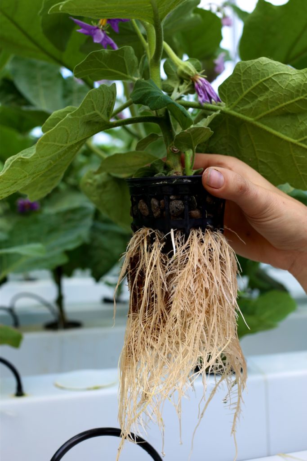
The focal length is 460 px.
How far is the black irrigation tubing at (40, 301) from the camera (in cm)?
104.9
